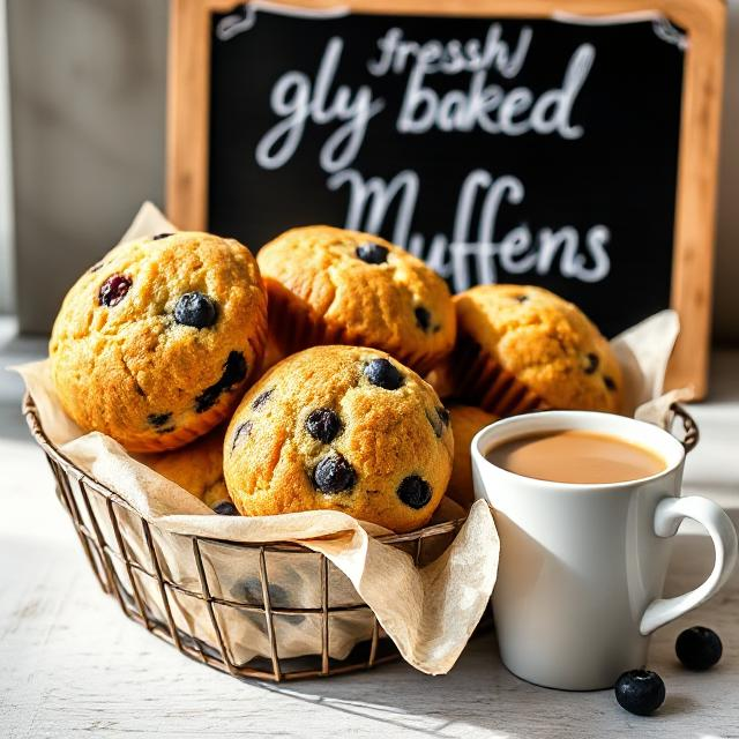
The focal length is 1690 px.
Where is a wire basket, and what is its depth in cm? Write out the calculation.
Location: (263, 607)
Endpoints: (88, 557), (490, 621)
Span in the image = sqrt((490 - 88)^2 + (621 - 557)^2) = 407 px
Actual span ≈ 14.5 cm
Depth = focal length * actual span / span in the image = 1690 * 14.5 / 407 = 60.2 cm
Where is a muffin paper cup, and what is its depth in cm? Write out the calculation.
Location: (490, 382)
Endpoints: (453, 355), (539, 410)
Span in the image = sqrt((539 - 453)^2 + (410 - 355)^2) = 102 px
Actual span ≈ 4.2 cm
Depth = focal length * actual span / span in the image = 1690 * 4.2 / 102 = 69.6 cm
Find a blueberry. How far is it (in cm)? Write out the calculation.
Location: (224, 383)
Endpoints: (196, 411), (243, 355)
Span in the image = sqrt((243 - 196)^2 + (411 - 355)^2) = 73 px
Actual span ≈ 2.7 cm
Depth = focal length * actual span / span in the image = 1690 * 2.7 / 73 = 62.5 cm
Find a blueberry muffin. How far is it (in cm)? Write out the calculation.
Location: (341, 439)
Endpoints: (228, 434), (452, 443)
Span in the image = sqrt((452 - 228)^2 + (443 - 434)^2) = 224 px
Actual span ≈ 7.7 cm
Depth = focal length * actual span / span in the image = 1690 * 7.7 / 224 = 58.1 cm
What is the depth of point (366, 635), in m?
0.606
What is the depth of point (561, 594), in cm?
57.9
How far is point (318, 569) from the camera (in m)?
0.579
